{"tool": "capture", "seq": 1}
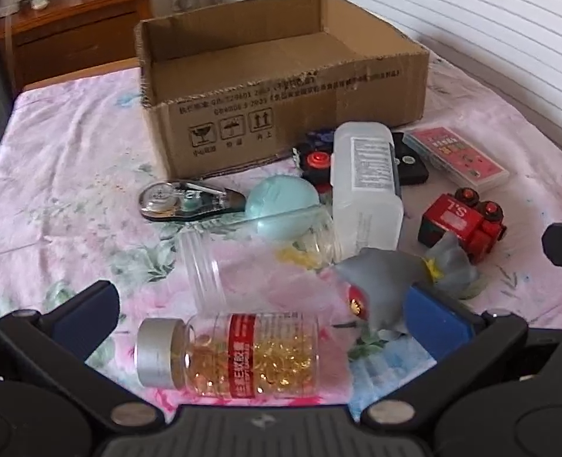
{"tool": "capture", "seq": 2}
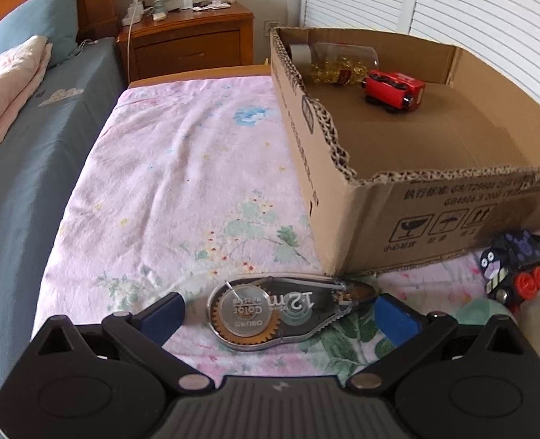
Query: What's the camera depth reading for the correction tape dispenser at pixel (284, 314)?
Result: 14.2 centimetres
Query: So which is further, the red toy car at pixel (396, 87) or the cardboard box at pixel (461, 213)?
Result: the red toy car
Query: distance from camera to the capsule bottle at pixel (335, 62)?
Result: 26.3 centimetres
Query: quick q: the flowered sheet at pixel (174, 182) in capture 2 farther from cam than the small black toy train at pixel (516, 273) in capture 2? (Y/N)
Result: Y
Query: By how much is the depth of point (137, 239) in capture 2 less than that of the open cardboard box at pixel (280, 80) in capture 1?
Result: 14.9 centimetres
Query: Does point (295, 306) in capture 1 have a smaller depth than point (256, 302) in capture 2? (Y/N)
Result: N
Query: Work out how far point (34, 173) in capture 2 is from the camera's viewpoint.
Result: 36.1 centimetres
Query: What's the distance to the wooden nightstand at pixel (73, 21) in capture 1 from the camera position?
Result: 103.4 centimetres
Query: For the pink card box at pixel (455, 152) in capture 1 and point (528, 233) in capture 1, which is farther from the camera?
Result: the pink card box at pixel (455, 152) in capture 1
